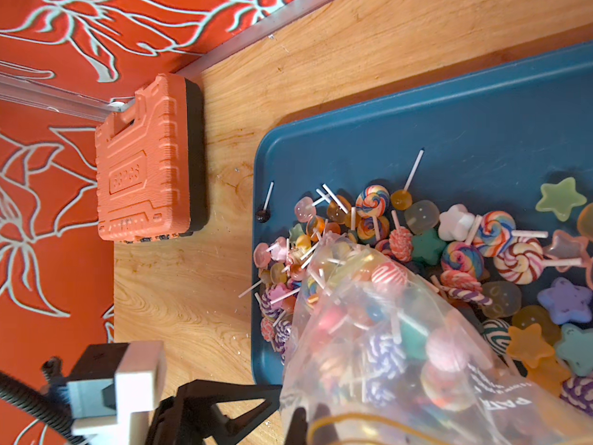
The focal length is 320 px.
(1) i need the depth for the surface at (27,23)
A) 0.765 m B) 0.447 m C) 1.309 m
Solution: B
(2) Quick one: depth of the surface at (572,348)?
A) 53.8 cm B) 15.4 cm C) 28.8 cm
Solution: B
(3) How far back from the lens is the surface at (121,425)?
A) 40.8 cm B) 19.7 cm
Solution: B
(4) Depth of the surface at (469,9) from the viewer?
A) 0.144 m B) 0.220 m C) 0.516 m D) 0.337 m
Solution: B
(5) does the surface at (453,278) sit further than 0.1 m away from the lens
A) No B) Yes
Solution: B
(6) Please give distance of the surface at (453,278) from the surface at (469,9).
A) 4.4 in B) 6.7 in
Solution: B
